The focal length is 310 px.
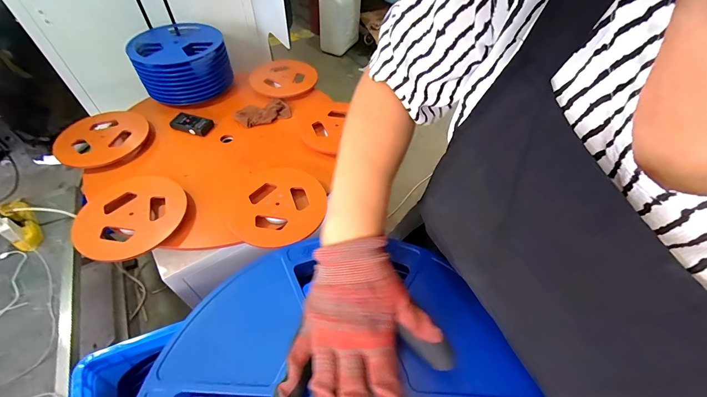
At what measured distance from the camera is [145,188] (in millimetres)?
918

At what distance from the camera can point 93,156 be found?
1003 millimetres

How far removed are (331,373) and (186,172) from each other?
95.1 cm

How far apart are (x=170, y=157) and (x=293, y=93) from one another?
51.2cm

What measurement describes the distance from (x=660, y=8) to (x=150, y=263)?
156.8 centimetres

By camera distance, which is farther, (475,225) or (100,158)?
(100,158)

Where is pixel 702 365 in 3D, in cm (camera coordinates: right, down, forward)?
(16.0, 7.7, 14.4)

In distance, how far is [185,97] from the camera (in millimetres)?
1176

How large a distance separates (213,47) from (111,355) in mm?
1004

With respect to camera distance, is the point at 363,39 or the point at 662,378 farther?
the point at 363,39

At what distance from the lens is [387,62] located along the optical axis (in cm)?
30.8

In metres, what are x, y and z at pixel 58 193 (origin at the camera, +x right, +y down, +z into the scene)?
(-0.973, -0.017, 1.036)

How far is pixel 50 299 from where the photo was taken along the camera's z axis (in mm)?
780

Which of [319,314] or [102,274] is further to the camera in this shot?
[102,274]

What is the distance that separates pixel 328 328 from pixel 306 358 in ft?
0.10

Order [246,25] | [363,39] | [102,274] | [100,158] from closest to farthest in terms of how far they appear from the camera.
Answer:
[100,158], [102,274], [246,25], [363,39]

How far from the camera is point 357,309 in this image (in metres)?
0.26

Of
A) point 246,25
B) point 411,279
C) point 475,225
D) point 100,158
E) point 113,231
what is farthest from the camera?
point 246,25

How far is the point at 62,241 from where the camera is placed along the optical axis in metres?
0.93

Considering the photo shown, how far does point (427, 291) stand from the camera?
0.31 meters

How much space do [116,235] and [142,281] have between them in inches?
22.04

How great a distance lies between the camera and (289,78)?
4.228 ft

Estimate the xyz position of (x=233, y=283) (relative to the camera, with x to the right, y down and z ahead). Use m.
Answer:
(-0.126, 0.089, 0.330)
